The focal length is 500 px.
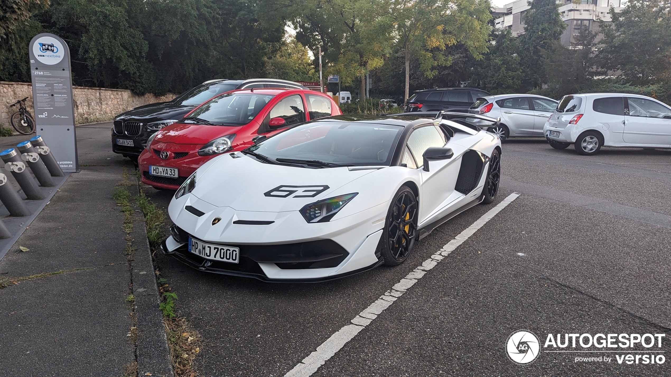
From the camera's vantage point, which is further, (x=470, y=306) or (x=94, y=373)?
(x=470, y=306)

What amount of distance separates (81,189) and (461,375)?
20.1 ft

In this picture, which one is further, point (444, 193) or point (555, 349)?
point (444, 193)

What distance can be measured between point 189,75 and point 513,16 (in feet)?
151

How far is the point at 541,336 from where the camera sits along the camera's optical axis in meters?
3.17

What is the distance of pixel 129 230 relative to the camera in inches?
201

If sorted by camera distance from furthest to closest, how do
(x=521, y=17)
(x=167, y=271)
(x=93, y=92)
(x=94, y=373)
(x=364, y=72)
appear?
(x=521, y=17), (x=364, y=72), (x=93, y=92), (x=167, y=271), (x=94, y=373)

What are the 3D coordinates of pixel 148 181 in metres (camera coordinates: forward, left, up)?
(6.74, 2.55, 0.09)

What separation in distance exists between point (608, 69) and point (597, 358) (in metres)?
28.8

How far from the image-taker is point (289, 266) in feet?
11.9

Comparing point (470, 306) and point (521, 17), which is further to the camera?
point (521, 17)

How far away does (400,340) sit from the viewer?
10.2 feet

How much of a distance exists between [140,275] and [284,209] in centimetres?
130

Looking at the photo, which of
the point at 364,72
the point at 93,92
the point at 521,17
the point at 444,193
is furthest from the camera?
the point at 521,17

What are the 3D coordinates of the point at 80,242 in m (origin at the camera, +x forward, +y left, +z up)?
(4.70, 2.42, -0.51)

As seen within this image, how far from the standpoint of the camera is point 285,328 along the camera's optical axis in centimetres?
325

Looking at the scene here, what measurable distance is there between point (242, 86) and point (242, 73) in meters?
31.8

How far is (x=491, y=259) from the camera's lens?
462 centimetres

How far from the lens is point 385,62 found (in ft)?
149

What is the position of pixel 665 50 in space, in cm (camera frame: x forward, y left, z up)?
(2405, -1600, 670)

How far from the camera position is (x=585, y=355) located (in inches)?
116

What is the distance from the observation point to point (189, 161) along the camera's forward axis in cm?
649

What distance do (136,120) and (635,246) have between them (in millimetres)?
8033
